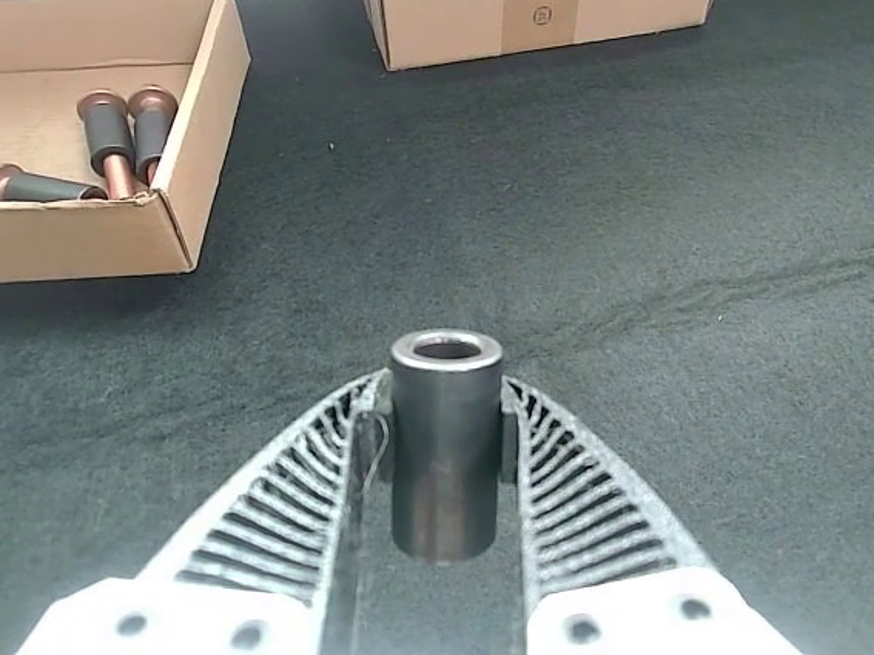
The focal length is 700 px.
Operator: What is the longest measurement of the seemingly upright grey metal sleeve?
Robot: 4.0 cm
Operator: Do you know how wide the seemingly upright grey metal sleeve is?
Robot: 1.8 cm
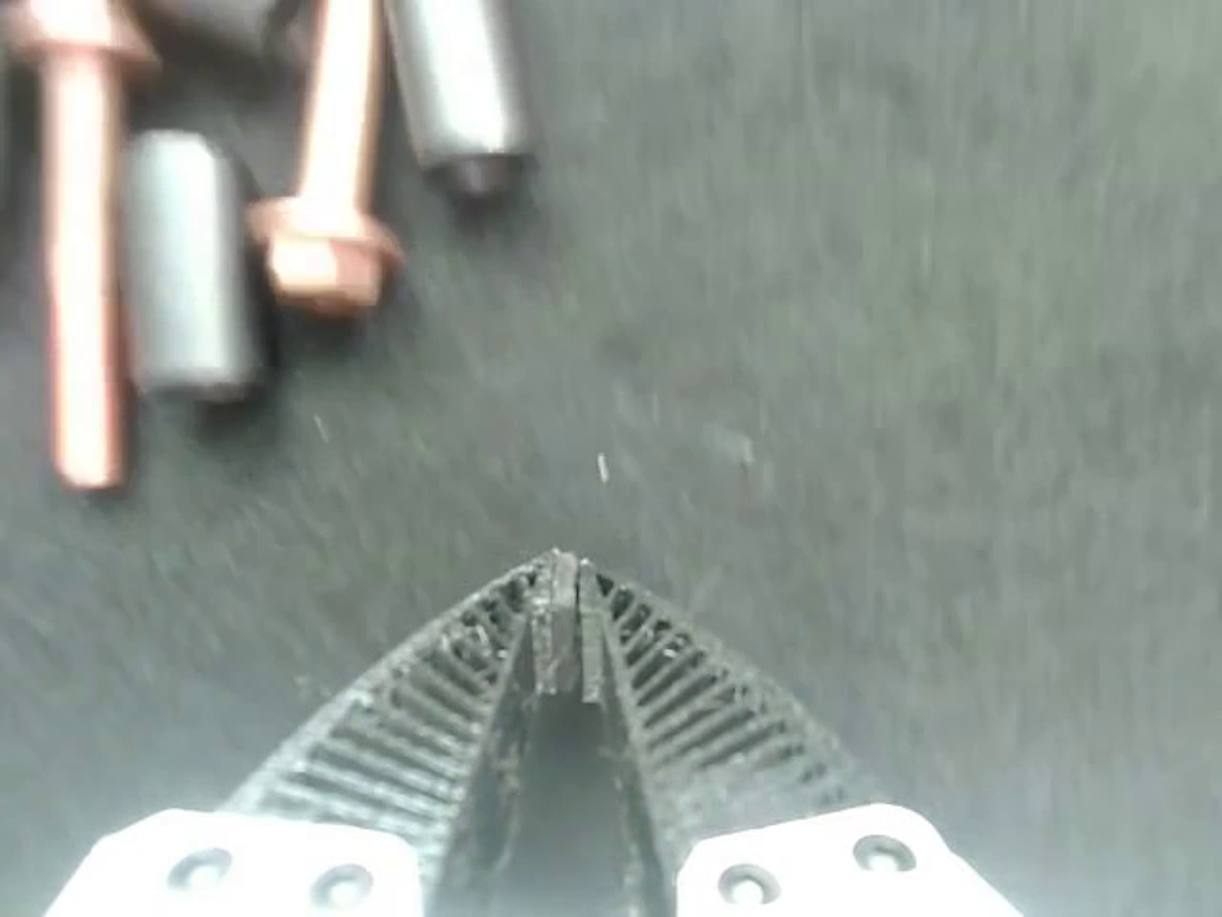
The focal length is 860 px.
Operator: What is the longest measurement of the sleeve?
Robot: 4.1 cm
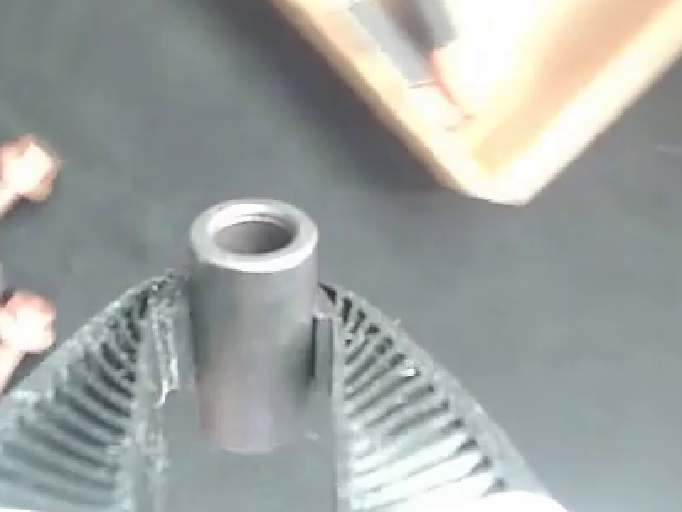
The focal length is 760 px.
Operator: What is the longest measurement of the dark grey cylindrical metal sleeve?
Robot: 4.2 cm
